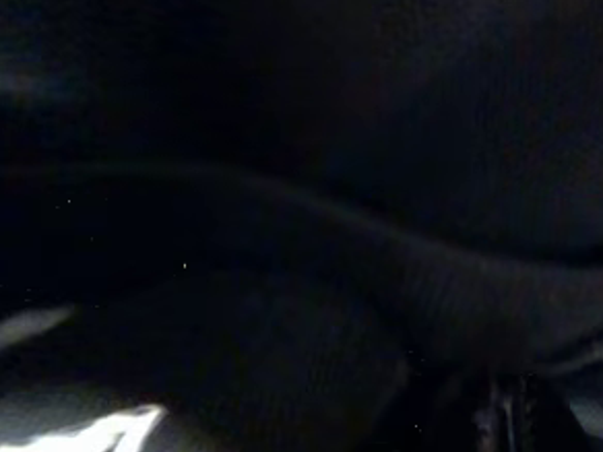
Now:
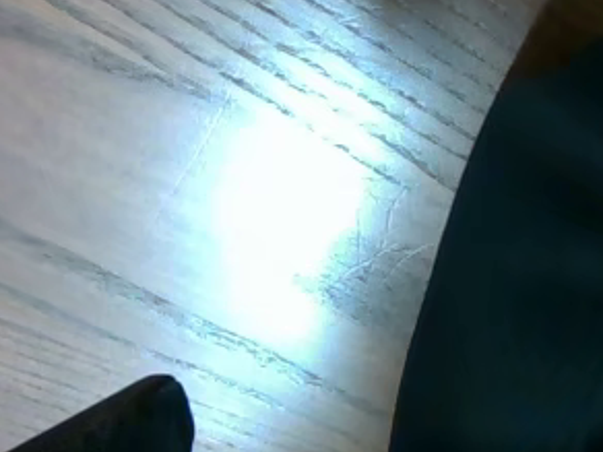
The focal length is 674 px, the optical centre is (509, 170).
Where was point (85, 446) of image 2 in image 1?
on the gripper
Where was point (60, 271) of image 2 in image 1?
out of view
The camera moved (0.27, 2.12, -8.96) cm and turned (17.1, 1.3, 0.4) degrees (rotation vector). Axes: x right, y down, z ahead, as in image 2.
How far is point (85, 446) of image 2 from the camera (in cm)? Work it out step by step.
Match in image 1: it moves with the camera, so can't triangulate
Depth by eye ≈ 7.2 cm
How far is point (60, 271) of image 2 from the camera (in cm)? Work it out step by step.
Match in image 1: out of view, so can't triangulate
Depth by eye ≈ 19.1 cm
